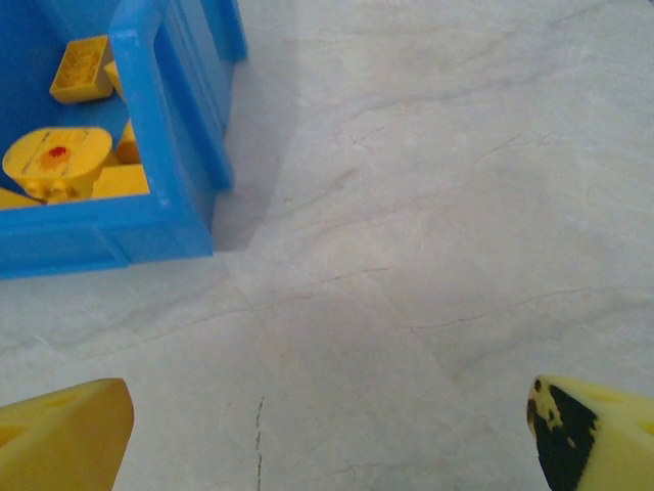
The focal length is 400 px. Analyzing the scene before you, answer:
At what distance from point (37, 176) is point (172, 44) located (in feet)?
0.382

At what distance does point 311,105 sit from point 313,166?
0.191ft

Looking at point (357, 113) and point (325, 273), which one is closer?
point (325, 273)

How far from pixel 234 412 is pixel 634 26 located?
36.9cm

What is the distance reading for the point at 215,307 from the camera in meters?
0.199

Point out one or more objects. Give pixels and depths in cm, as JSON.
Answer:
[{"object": "yellow brick", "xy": [82, 70], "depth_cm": 28.9}]

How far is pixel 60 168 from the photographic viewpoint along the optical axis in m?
0.217

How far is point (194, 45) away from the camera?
7.74 inches

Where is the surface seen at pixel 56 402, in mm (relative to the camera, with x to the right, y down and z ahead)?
(-52, 30, 78)

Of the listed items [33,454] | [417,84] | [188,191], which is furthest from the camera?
[417,84]

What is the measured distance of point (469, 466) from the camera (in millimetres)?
150

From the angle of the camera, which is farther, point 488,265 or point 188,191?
point 488,265

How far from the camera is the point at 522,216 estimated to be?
0.687 feet

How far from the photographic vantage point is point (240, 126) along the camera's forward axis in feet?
0.895

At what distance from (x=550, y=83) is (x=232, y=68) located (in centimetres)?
22.7

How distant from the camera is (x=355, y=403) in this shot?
0.548 ft

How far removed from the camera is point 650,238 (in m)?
0.195

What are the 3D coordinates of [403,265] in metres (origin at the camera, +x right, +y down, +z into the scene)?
(0.040, 0.009, 0.201)
